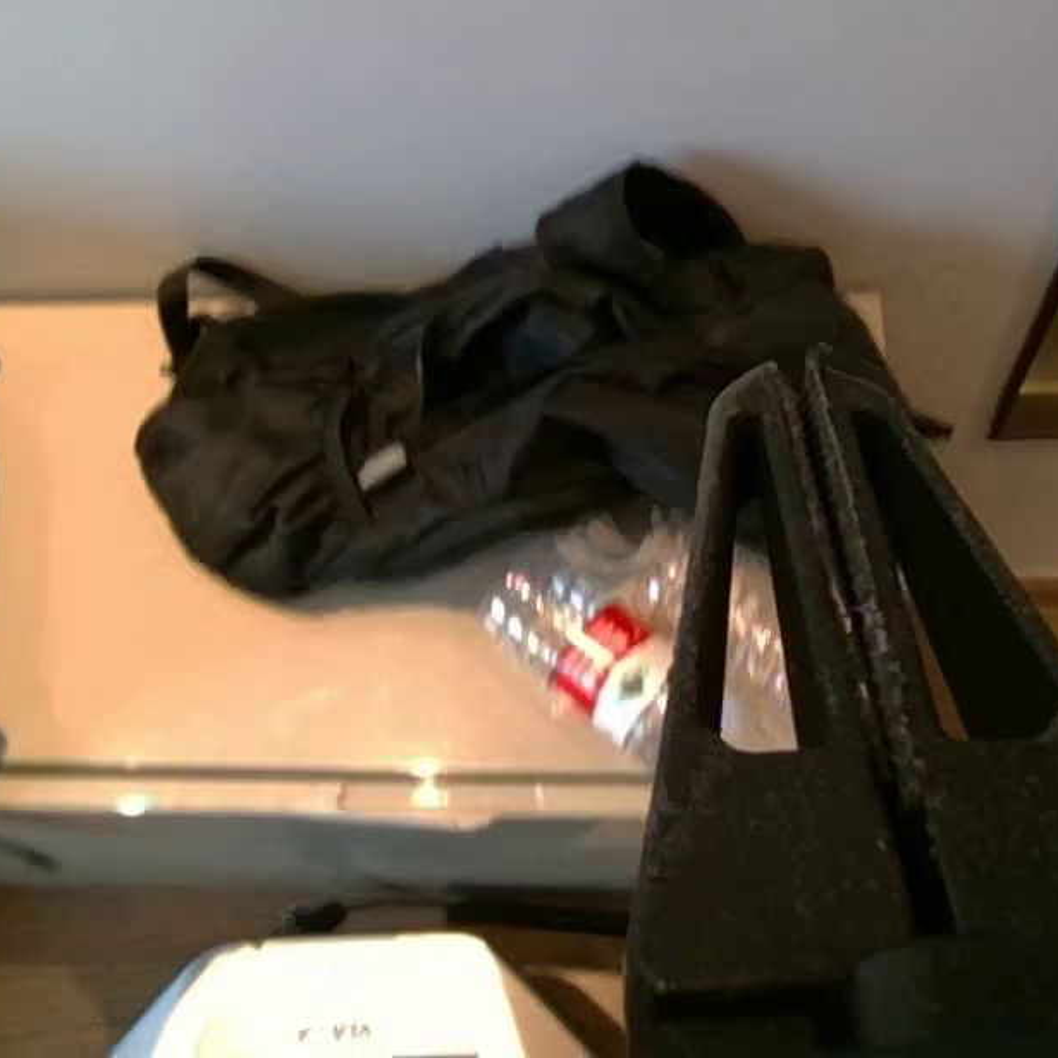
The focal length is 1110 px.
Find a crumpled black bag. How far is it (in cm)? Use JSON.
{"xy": [468, 387], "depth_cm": 69.1}
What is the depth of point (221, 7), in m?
0.581
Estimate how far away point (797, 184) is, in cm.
69.1
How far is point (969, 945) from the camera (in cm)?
6.6
